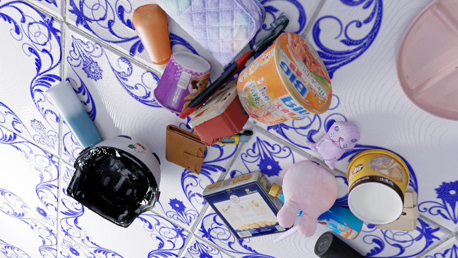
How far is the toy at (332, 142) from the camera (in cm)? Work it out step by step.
Edge pixels: (356, 126), (323, 161)
Physical span across the view ≈ 9.6 cm
Span in pixels = √((356 − 323)² + (161 − 126)²) = 48 px
Focal length ≈ 330 px
Depth = focal length × physical span / span in pixels = 330 × 9.6 / 48 = 66.0 cm
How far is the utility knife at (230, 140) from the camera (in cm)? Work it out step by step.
Edge pixels: (214, 144), (251, 135)
Physical span across the view ≈ 9.1 cm
Span in pixels = √((251 − 214)² + (144 − 135)²) = 38 px
Depth = focal length × physical span / span in pixels = 330 × 9.1 / 38 = 79.0 cm
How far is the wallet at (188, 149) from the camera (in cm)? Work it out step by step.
Edge pixels: (165, 140), (204, 157)
Physical span across the view ≈ 10.7 cm
Span in pixels = √((204 − 165)² + (157 − 140)²) = 43 px
Depth = focal length × physical span / span in pixels = 330 × 10.7 / 43 = 82.1 cm
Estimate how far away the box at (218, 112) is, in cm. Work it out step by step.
Edge pixels: (188, 124), (236, 84)
Physical span across the view ≈ 12.1 cm
Span in pixels = √((236 − 188)² + (124 − 84)²) = 62 px
Depth = focal length × physical span / span in pixels = 330 × 12.1 / 62 = 64.4 cm
